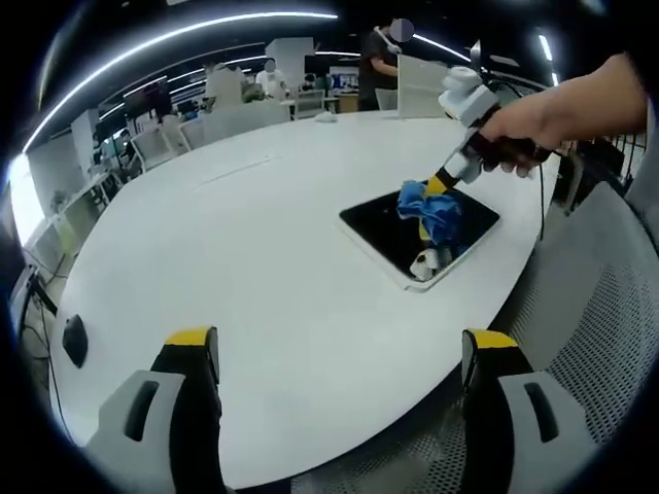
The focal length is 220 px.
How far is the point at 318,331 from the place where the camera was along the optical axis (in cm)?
19.2

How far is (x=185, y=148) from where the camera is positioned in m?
1.500

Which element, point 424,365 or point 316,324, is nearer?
point 424,365

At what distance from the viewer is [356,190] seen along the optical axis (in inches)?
15.20

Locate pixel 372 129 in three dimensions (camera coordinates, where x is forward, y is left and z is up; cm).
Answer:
(80.6, -14.0, 49.2)

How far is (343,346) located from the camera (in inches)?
7.10

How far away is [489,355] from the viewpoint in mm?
72

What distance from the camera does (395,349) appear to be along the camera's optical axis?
0.173 m

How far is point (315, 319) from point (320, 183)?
0.958 feet

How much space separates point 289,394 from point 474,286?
0.219 meters

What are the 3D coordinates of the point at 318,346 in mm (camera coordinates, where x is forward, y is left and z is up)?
(182, 18, -89)

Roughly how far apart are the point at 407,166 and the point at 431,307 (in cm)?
37.5

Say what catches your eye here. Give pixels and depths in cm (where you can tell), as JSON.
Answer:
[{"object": "blue cloth", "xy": [427, 212], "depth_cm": 26.9}, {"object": "grey mesh chair", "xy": [587, 298]}, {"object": "dark rectangular mirror", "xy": [412, 228]}, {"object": "dark computer mouse", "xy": [74, 341]}, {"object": "white round table", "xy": [257, 257], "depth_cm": 27.4}, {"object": "standing person", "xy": [381, 64], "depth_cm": 110.3}]

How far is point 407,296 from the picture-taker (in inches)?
8.40

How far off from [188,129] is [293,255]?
194.2cm

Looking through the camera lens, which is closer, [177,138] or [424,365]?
[424,365]

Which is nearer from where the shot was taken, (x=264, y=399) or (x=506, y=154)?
(x=264, y=399)

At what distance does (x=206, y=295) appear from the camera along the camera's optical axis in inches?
9.03
